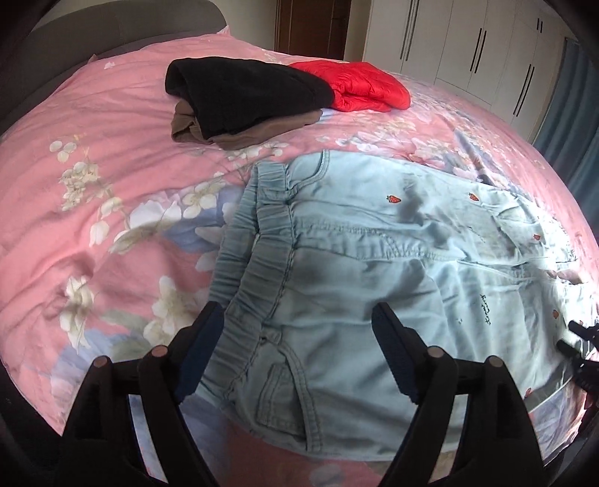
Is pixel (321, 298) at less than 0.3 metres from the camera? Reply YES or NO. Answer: YES.
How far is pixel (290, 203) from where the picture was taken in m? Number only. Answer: 0.224
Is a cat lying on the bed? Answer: No, there is no cat on the bed.
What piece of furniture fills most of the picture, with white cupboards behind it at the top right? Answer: Bed
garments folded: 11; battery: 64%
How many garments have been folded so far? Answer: 11 garments
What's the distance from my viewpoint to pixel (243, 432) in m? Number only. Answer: 0.110
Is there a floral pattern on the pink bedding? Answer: Yes, the pink bedding has a floral pattern.
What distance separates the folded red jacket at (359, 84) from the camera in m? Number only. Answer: 0.369
